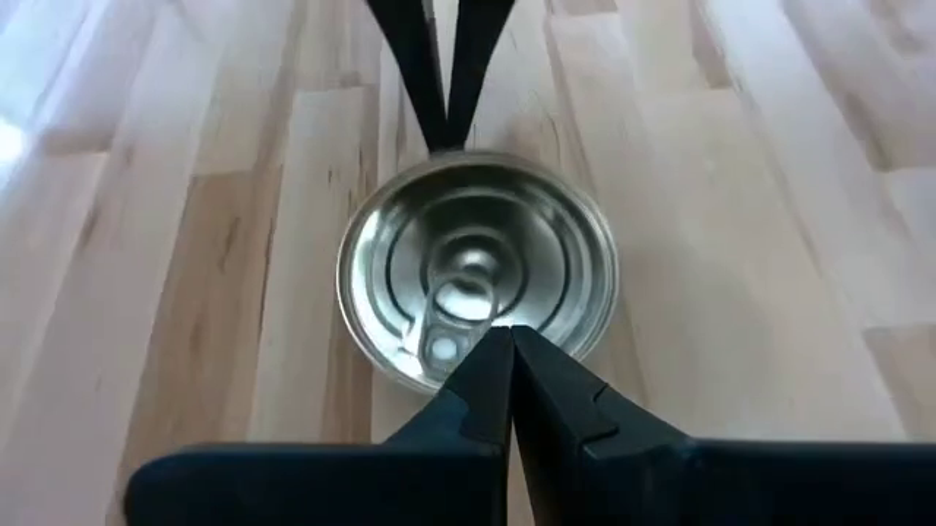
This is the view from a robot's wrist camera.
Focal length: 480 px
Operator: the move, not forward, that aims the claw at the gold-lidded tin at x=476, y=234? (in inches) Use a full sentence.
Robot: Lining the jaws up with the gold-lidded tin requires a translation of 0.3 inches to the left and 0.6 inches up.
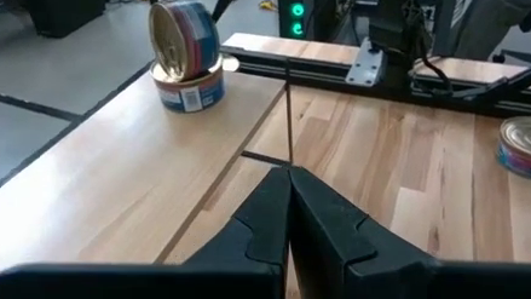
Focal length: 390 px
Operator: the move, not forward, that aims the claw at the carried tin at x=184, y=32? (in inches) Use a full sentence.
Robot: Lining the jaws up with the carried tin at x=184, y=32 requires a translation of 3.4 inches to the left and 0.0 inches up.
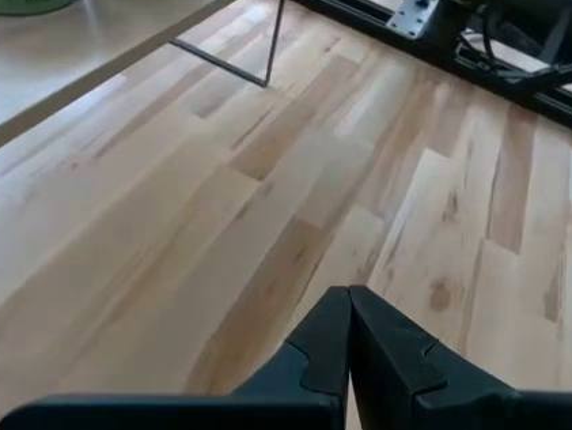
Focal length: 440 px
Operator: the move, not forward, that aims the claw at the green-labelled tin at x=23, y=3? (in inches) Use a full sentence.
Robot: Lining the jaws up with the green-labelled tin at x=23, y=3 requires a translation of 7.3 inches to the left and 3.7 inches up.
